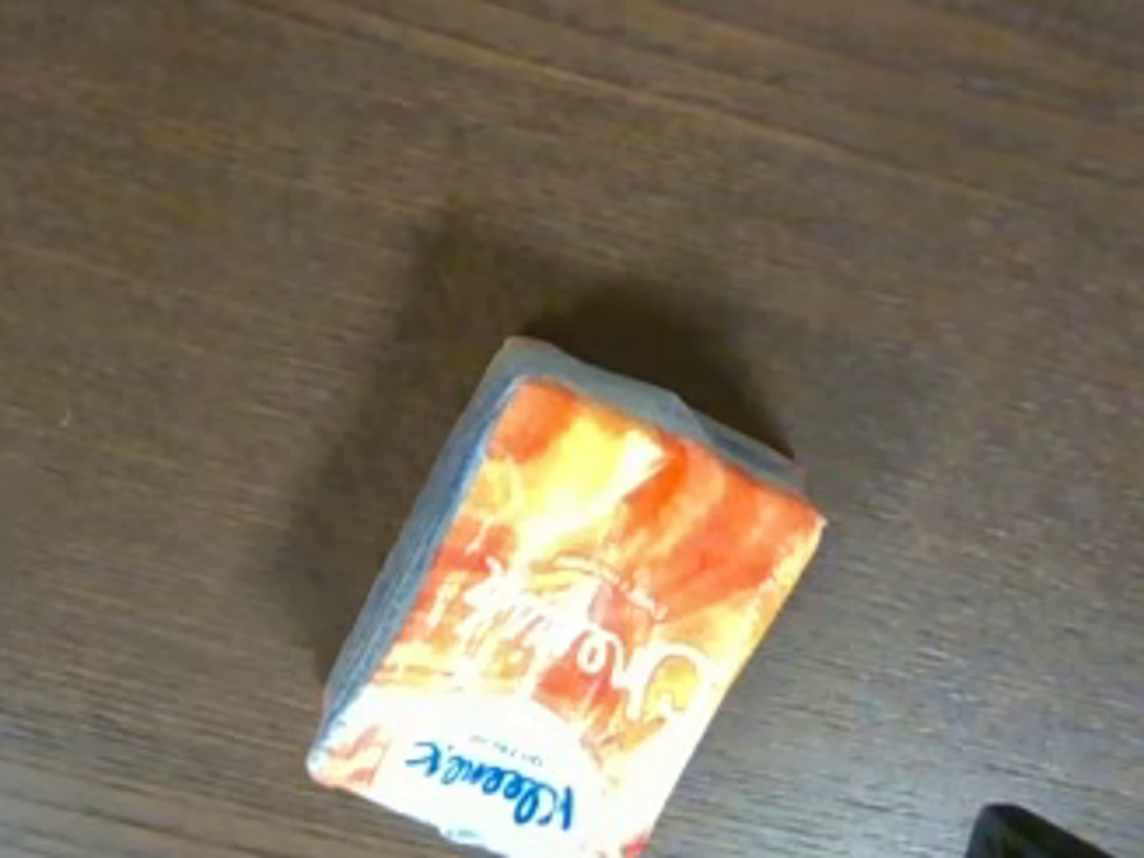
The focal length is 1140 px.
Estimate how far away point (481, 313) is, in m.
0.182
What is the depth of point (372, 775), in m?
0.182
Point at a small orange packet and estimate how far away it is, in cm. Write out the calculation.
Position in the image: (599, 558)
Edges: (454, 840), (680, 400)
Apparent size = √((680 - 454)² + (840 - 400)²) = 495 px
Physical size ≈ 7.9 cm
Distance = focal length · physical size / apparent size = 1140 · 7.9 / 495 = 18.2 cm
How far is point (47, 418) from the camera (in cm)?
19.6
